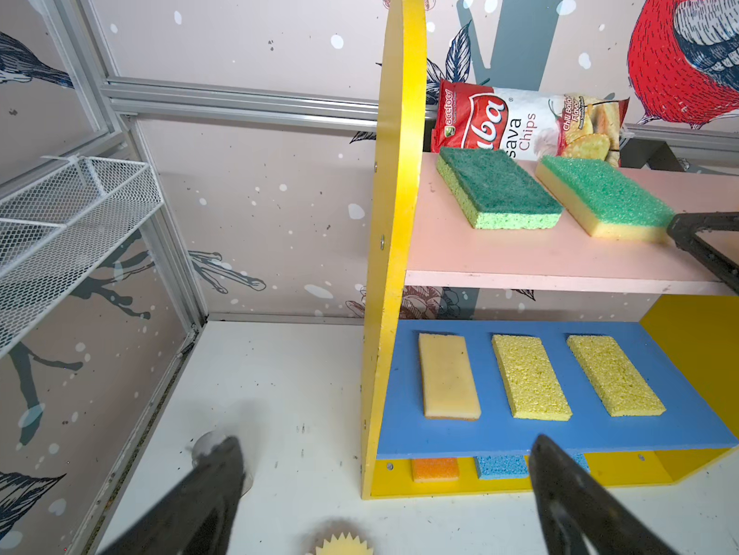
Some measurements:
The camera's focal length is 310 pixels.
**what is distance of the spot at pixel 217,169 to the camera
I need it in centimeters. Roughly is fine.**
54cm.

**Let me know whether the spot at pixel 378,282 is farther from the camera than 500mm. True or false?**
False

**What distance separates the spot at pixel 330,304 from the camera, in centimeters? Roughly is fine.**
Roughly 73cm.

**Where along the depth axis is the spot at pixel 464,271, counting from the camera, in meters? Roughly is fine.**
Depth: 0.20m.

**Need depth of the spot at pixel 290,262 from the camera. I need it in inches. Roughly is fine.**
Close to 26in.

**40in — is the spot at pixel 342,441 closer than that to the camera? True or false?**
True

